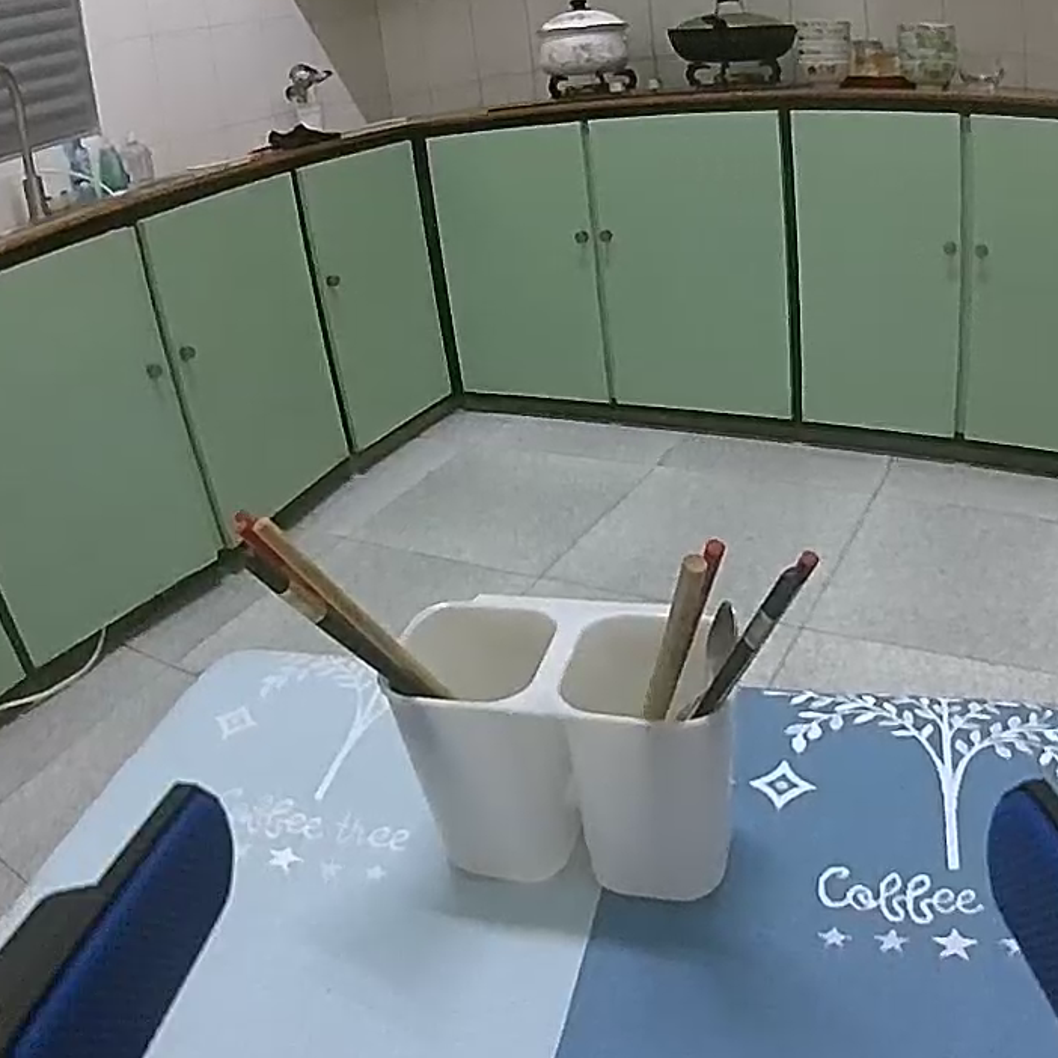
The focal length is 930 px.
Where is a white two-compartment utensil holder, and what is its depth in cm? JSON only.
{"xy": [546, 752], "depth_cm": 38.1}
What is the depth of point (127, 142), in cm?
188.8
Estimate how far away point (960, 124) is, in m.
1.539
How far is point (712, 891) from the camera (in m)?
0.415
